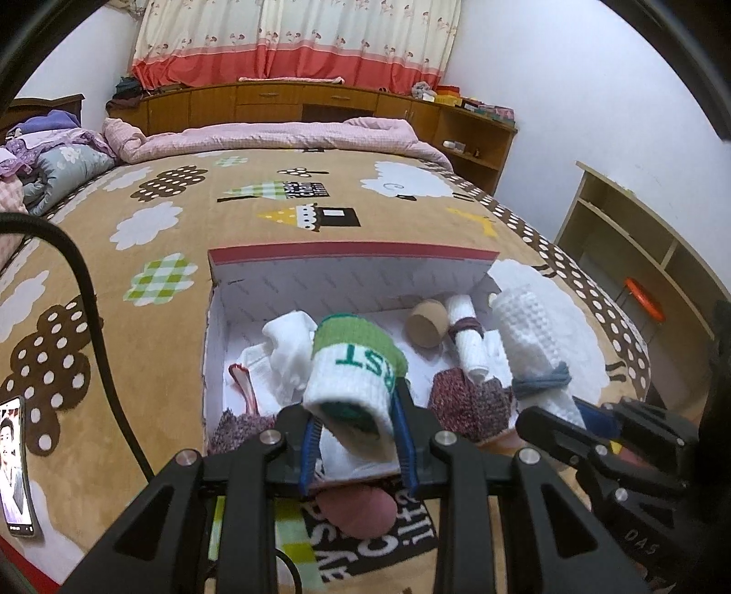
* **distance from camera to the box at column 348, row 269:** 9.5 inches
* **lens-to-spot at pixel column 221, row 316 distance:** 9.0 inches
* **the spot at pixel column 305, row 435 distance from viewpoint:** 3.2 inches
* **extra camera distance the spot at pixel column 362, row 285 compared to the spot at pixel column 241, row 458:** 7.8 inches
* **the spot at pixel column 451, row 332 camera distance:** 10.0 inches
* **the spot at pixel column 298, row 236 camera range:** 16.5 inches
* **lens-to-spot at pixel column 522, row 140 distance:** 56.0 inches
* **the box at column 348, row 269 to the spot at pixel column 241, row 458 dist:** 7.6 inches
